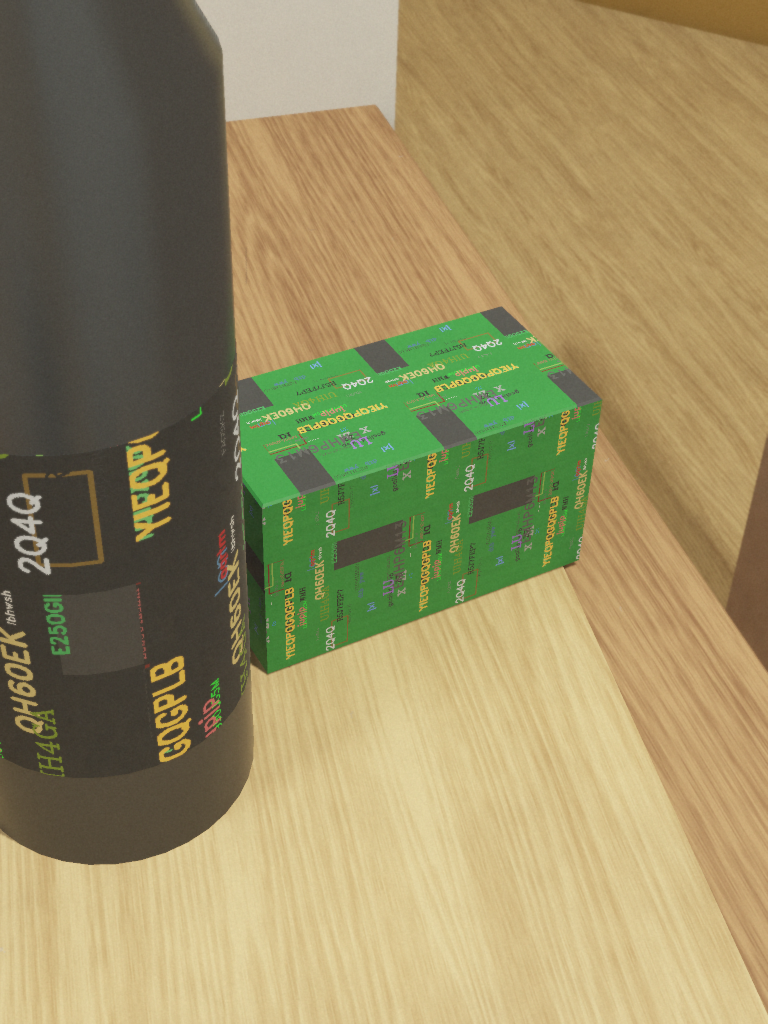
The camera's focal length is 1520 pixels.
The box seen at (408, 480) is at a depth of 19.3 in.
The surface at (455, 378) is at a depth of 20.4 in.
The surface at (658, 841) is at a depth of 18.3 in.
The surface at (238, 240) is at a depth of 28.9 in.
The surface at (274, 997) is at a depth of 16.5 in.
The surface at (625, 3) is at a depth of 109.6 in.
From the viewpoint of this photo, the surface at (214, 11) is 31.1 in away.
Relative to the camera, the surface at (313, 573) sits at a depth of 19.4 in.
